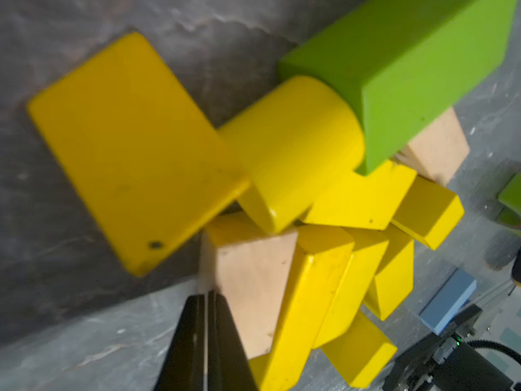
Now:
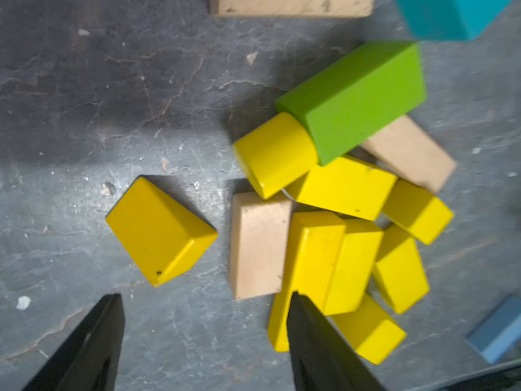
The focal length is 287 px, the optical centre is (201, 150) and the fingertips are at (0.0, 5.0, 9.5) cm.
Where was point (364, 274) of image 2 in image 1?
[361, 292]
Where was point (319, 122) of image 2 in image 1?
[381, 100]
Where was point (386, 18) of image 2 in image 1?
out of view
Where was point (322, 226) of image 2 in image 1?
[329, 250]
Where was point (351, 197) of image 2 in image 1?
[368, 206]
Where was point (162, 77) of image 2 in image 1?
out of view
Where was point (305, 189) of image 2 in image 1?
[318, 204]
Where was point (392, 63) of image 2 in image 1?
[483, 1]
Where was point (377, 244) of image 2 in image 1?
[380, 256]
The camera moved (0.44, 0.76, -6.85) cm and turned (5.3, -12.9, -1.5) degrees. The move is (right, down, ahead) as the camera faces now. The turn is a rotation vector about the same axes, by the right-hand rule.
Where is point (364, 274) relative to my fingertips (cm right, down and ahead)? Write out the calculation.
Same point in image 1: (361, 292)
Lens distortion: small
With the camera's turn undone = (361, 292) rotated by (-5.3, 12.9, 1.5) degrees = (468, 363)
Disparity in x = 468 − 364 = 104 px
Pixels from centre = 468 − 201 = 267 px
Depth = (focal length × move right − pixels from centre × move ahead) ÷ disparity = (287 × 0.44 − 267 × (-6.85)) ÷ 104 = (126.28 − (-1828.95)) ÷ 104 = 1955.23 ÷ 104 = 18.8 cm
Right of the camera ≈ 10.6 cm
Down from the camera ≈ 7.6 cm
Offset = (right, down, depth) − fingertips = (10.6, 7.6, 18.8) − (0.0, 5.0, 9.5) = (10.6, 2.6, 9.3) cm
Between the fingers? no
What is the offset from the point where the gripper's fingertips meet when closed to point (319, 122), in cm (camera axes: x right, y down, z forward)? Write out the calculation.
Same point in image 1: (381, 100)
Lens distortion: small
With the camera's turn undone = (381, 100) rotated by (-5.3, 12.9, 1.5) degrees = (486, 127)
Disparity in x = 486 − 319 = 167 px
Pixels from centre = 486 − 201 = 285 px
Depth = (focal length × move right − pixels from centre × move ahead) ÷ disparity = (287 × 0.44 − 285 × (-6.85)) ÷ 167 = (126.28 − (-1952.25)) ÷ 167 = 2078.53 ÷ 167 = 12.4 cm
Right of the camera = (x − centre x) × depth ÷ focal length = (319 − 201) × 12.4 ÷ 287 = 5.1 cm
Down from the camera = (y − centre y) × depth ÷ focal length = (122 − 150) × 12.4 ÷ 287 = -1.2 cm
Offset = (right, down, depth) − fingertips = (5.1, -1.2, 12.4) − (0.0, 5.0, 9.5) = (5.1, -6.2, 2.9) cm
Between the fingers? no
